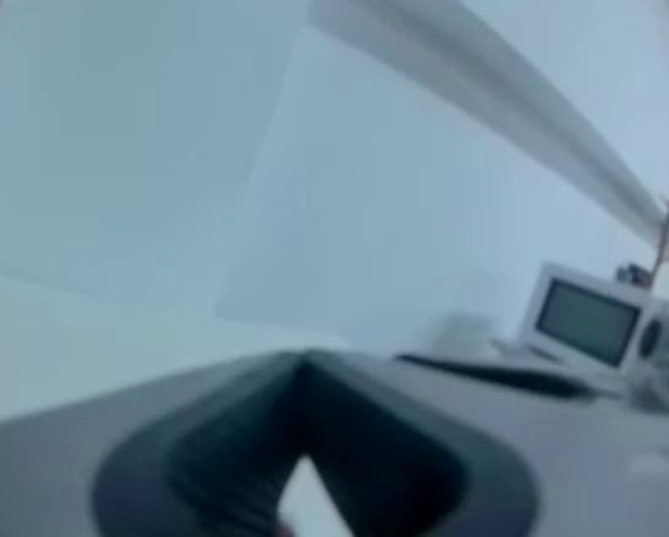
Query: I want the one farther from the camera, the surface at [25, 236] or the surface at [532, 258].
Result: surface at [532, 258]
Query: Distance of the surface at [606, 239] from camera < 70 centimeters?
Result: no
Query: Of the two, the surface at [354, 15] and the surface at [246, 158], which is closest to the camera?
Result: surface at [246, 158]
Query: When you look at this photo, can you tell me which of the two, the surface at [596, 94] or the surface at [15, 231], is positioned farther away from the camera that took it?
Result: surface at [596, 94]
